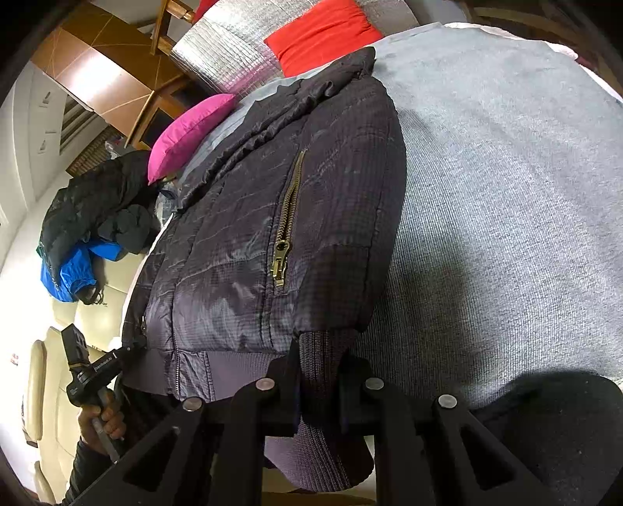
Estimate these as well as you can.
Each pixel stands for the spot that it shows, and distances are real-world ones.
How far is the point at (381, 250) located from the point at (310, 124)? ~20.9 centimeters
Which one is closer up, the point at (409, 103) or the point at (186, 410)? the point at (186, 410)
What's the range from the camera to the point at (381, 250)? ~12.2 centimeters
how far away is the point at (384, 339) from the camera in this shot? ~12.7 centimeters
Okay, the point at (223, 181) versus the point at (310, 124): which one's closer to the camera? the point at (310, 124)
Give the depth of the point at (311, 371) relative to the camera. ~9.9 centimeters
